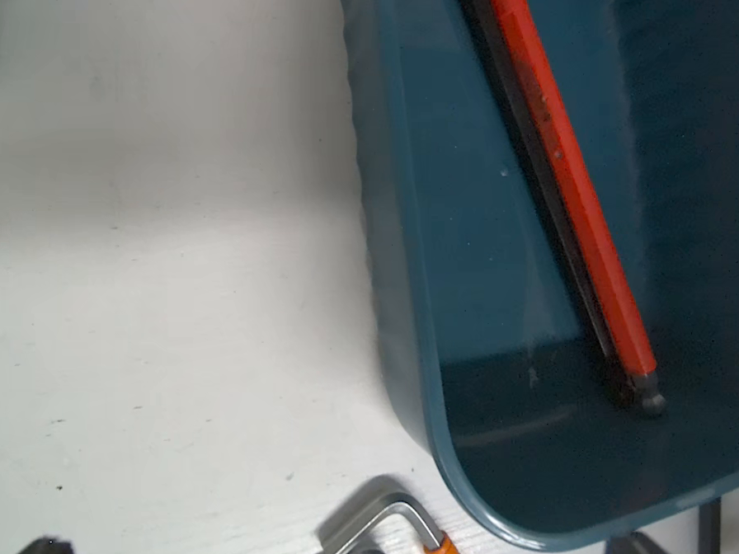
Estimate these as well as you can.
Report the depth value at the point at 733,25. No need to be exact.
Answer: roughly 0.23 metres
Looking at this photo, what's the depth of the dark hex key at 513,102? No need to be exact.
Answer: roughly 0.25 metres
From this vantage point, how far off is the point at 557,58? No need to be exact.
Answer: roughly 0.26 metres
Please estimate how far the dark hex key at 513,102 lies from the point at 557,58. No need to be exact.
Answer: roughly 0.04 metres
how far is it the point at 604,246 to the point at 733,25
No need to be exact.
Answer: roughly 0.10 metres
